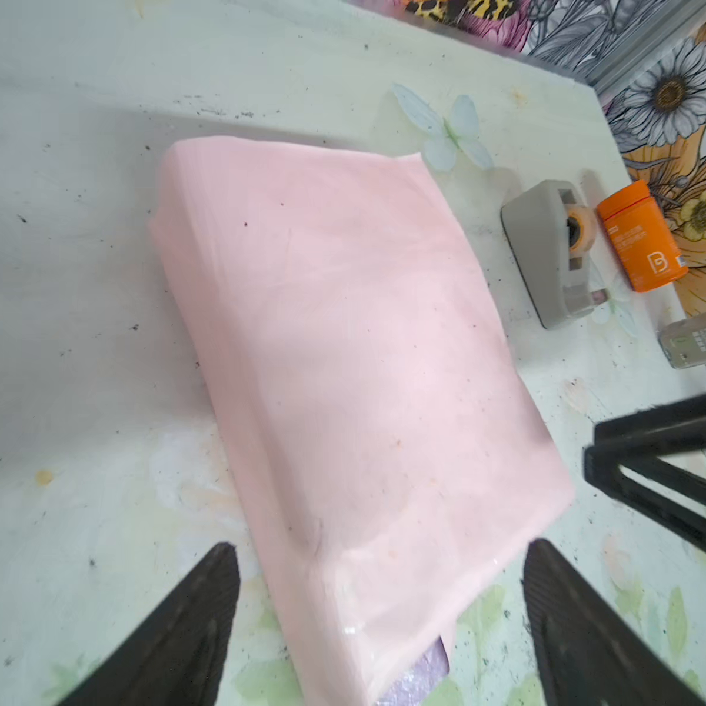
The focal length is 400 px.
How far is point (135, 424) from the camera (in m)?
0.187
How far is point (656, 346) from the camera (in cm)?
46.2
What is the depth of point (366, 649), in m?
0.135
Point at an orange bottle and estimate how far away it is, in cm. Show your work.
Location: (631, 216)
Edges: (619, 190), (663, 284)
Apparent size = √((663 - 619)² + (284 - 190)²) = 104 px
Actual size ≈ 10.8 cm
Distance = focal length × actual size / apparent size = 400 × 10.8 / 104 = 41.5 cm
